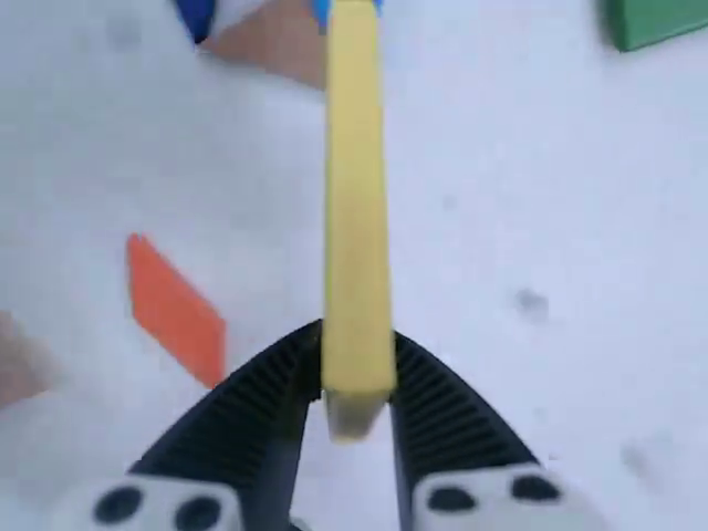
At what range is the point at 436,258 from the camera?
0.185m

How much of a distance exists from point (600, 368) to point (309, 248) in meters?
0.130

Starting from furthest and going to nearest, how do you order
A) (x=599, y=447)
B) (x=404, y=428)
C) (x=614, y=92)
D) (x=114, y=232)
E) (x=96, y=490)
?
1. (x=599, y=447)
2. (x=114, y=232)
3. (x=614, y=92)
4. (x=404, y=428)
5. (x=96, y=490)

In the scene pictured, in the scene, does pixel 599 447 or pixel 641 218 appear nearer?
pixel 641 218

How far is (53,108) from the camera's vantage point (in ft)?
0.551

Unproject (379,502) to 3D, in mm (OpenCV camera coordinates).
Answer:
(17, 130, 268)

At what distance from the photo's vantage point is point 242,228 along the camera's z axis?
0.606 ft

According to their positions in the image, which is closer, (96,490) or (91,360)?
(96,490)

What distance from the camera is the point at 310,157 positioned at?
0.168m

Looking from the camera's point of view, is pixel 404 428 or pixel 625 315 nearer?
pixel 404 428

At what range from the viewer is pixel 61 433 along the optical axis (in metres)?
0.253

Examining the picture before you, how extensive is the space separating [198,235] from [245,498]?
126 millimetres

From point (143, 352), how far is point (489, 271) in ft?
0.498

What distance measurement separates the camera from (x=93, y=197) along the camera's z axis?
184mm

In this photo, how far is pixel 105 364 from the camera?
0.227m

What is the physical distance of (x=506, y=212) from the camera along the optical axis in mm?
174

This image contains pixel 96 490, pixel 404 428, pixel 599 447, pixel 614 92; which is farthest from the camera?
pixel 599 447

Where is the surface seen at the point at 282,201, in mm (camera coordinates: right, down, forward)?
(-23, -20, 178)

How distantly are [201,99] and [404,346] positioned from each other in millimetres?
103

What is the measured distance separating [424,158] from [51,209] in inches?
5.44

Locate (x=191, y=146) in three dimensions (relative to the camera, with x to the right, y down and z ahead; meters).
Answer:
(-0.052, -0.037, 0.170)

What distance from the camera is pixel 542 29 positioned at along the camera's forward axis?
0.144m

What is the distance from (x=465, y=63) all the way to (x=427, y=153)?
0.029m
